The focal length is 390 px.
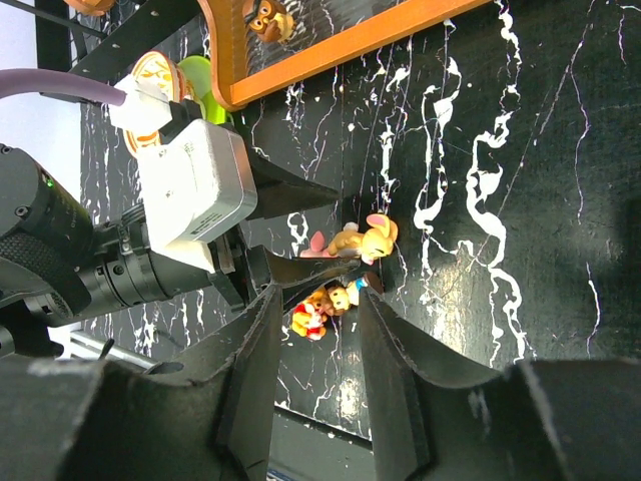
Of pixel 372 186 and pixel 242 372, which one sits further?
pixel 372 186

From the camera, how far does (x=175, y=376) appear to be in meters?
0.069

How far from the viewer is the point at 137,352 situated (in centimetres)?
56.7

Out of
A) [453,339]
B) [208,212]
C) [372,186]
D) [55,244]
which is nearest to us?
[208,212]

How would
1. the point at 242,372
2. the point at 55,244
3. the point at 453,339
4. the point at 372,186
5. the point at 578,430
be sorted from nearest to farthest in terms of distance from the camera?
1. the point at 578,430
2. the point at 242,372
3. the point at 55,244
4. the point at 453,339
5. the point at 372,186

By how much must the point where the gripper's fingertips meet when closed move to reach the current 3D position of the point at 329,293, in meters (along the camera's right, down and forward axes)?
(0.005, 0.020, 0.168)

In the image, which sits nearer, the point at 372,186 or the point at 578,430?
the point at 578,430

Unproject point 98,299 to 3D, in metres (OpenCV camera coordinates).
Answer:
(-0.132, 0.032, 0.228)

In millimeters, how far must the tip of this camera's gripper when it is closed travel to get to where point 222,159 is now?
68

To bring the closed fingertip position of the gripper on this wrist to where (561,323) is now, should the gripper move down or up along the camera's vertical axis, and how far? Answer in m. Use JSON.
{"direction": "down", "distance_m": 0.027}

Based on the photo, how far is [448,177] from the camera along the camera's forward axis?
0.274 m

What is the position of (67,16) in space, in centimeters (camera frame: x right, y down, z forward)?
(-43.9, -39.0, 66.4)

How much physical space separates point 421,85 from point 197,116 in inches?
7.08

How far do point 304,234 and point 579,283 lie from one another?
215 millimetres

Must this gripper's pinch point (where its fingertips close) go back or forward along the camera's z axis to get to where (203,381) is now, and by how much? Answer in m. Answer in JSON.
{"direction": "back", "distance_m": 0.086}

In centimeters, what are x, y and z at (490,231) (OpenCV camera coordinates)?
(10.9, -0.8, 25.6)

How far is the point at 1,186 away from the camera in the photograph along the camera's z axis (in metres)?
0.162

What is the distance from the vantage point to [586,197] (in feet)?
0.729

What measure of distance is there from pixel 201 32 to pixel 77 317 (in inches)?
14.75

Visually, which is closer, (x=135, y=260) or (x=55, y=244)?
(x=55, y=244)

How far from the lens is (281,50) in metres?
0.376

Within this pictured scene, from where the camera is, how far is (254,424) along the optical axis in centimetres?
9.1

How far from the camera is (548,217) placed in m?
0.235

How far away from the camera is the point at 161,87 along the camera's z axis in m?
0.455

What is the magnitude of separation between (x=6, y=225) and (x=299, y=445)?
301 mm

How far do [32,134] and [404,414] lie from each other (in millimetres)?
823

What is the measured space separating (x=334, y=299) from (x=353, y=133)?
0.136 metres
